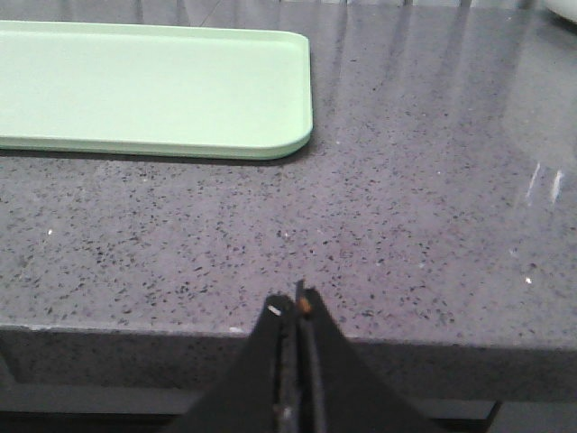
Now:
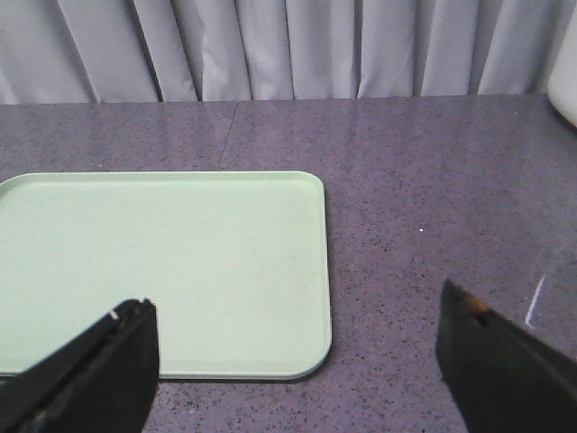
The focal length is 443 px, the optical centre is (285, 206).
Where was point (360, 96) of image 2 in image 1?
[349, 3]
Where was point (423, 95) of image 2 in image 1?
[415, 4]
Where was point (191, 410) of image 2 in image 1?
[144, 180]
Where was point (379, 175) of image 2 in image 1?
[368, 46]
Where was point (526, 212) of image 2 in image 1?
[523, 72]
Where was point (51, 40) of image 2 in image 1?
out of view
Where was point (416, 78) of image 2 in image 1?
out of view
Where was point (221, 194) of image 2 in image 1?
[196, 46]
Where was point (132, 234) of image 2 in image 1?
[91, 62]
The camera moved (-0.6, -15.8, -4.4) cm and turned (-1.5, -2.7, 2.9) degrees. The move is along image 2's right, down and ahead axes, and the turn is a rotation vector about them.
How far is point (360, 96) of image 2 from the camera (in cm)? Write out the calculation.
Match in image 1: (349, 3)
Lens distortion: small
With the camera's turn undone = (349, 3) rotated by (1.5, 2.7, -2.9) degrees = (361, -16)
Shift in y = -16 − 96 = -112 px
Pixels from centre = -16 − 206 = -222 px
Depth = (focal length × move down − pixels from centre × move ahead) / shift = (443 × (-15.8) − (-222) × (-4.4)) / (-112) = (-6999.4 − 976.8) / (-112) = -7976.2 / (-112) = 71.2 cm
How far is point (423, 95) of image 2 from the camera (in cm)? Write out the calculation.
Match in image 1: (415, 4)
Lens distortion: small
With the camera's turn undone = (415, 4) rotated by (1.5, 2.7, -2.9) degrees = (429, -20)
Shift in y = -20 − 95 = -115 px
Pixels from centre = -20 − 206 = -226 px
Depth = (focal length × move down − pixels from centre × move ahead) / shift = (443 × (-15.8) − (-226) × (-4.4)) / (-115) = (-6999.4 − 994.4) / (-115) = -7993.8 / (-115) = 69.5 cm
